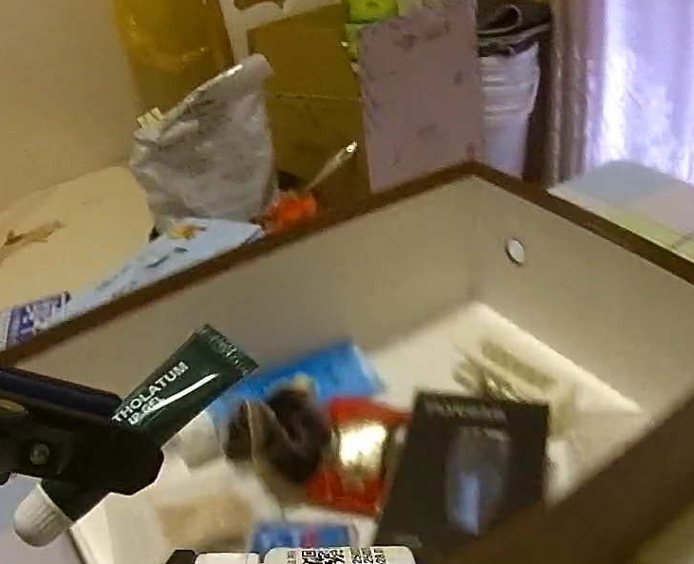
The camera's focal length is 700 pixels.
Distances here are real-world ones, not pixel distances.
- Distance, the spot at x=260, y=392 to the spot at x=395, y=39? Round it.
- I get 88 cm.
- Depth of the spot at x=320, y=123 from the viewer? Round it.
- Depth: 123 cm.
- Depth check: which is nearer the camera, the spot at x=260, y=392 or the spot at x=685, y=463?
- The spot at x=685, y=463 is closer to the camera.
